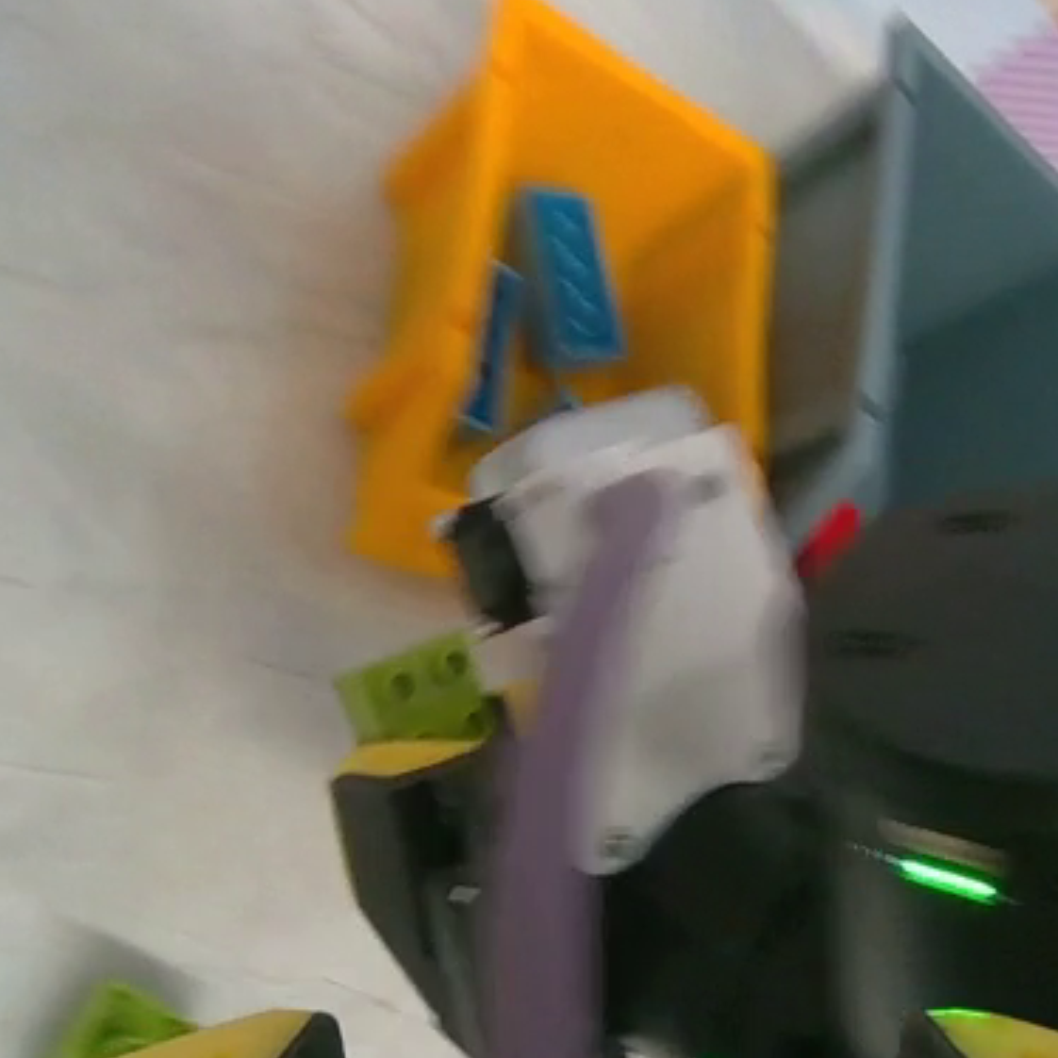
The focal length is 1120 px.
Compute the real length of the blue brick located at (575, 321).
2.7 inches
